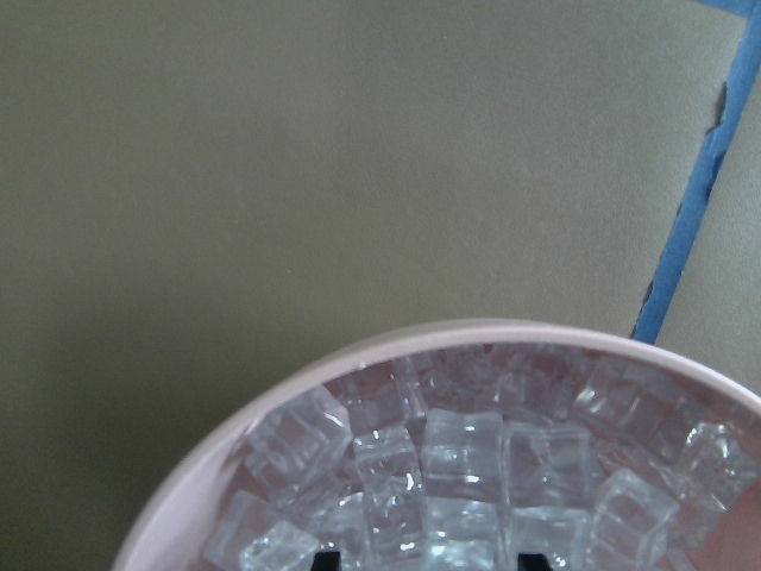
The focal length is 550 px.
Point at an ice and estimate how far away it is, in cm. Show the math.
Position in the image: (460, 445)
Endpoints: (459, 497), (464, 414)
Size in the image = √((464 - 459)² + (497 - 414)²) = 83 px
True size ≈ 2.5 cm
Distance from the camera = focal length · true size / size in the image = 550 · 2.5 / 83 = 16.6 cm
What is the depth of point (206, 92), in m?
0.20
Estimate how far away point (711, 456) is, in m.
0.16
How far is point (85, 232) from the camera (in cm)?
21.4
